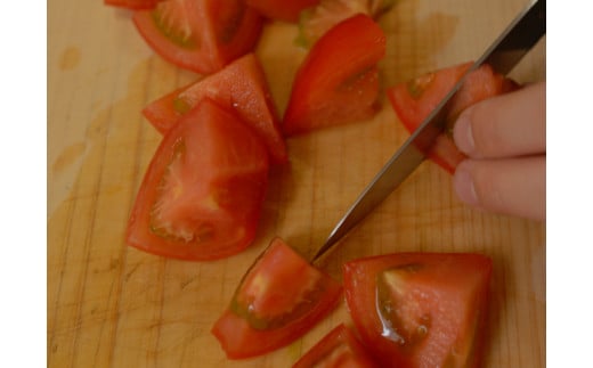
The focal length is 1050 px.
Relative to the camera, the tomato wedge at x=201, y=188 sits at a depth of 30.9 cm.
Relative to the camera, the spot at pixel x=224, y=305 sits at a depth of 30.9 cm.
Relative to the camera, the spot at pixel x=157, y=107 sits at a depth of 33.3 cm.
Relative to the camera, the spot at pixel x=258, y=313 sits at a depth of 30.2 cm.
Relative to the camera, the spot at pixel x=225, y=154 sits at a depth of 31.2 cm.
